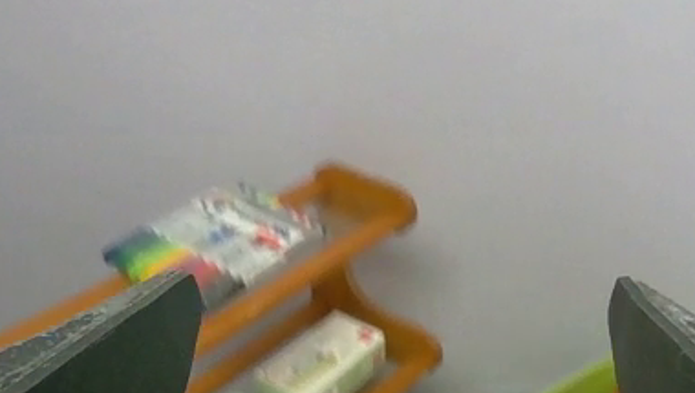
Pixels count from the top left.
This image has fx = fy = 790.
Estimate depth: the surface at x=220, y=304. About 555 mm from the camera.
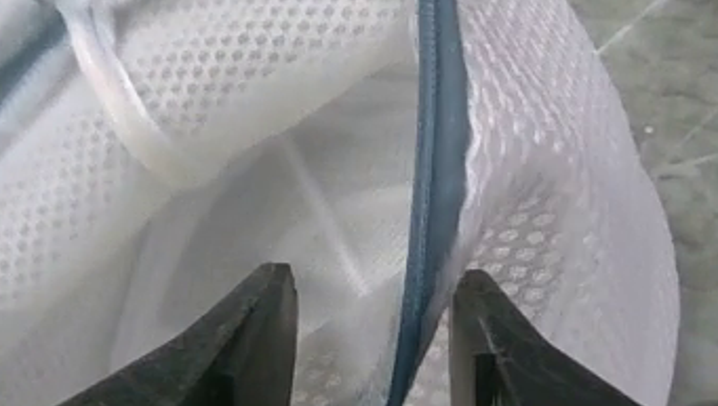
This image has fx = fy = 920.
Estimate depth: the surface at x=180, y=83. About 209 mm from the camera.
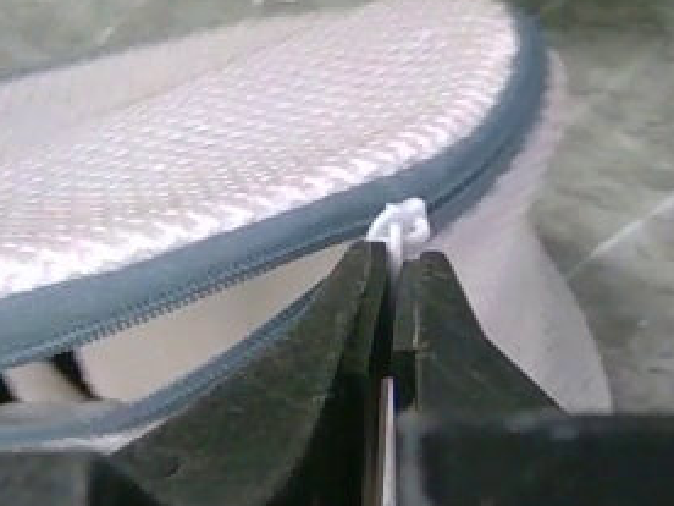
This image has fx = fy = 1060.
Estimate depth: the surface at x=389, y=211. About 155 mm from the camera.
